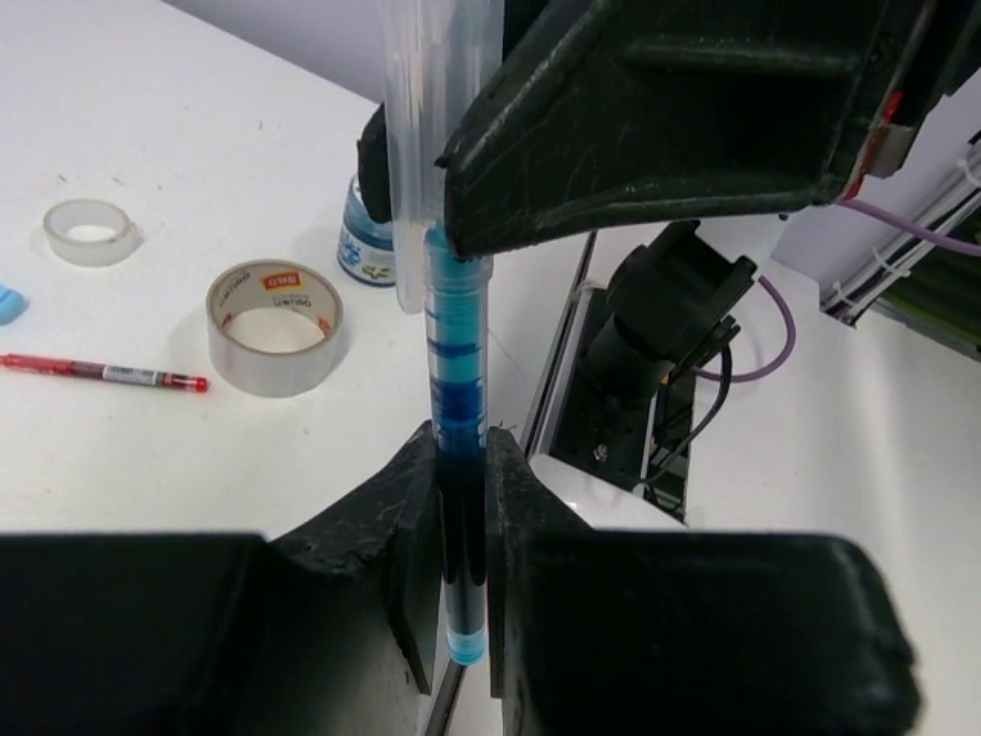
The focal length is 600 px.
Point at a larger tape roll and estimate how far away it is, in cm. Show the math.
Pixel: (281, 284)
Edge pixels: (274, 261), (274, 396)
Span in pixels = 396 - 261 = 135 px
True span ≈ 9.5 cm
Depth = focal length × true span / span in pixels = 600 × 9.5 / 135 = 42.2 cm
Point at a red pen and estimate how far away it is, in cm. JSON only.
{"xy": [77, 368], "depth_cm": 36.1}
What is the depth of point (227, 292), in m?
0.401
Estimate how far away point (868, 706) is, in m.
0.029
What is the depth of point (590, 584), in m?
0.033
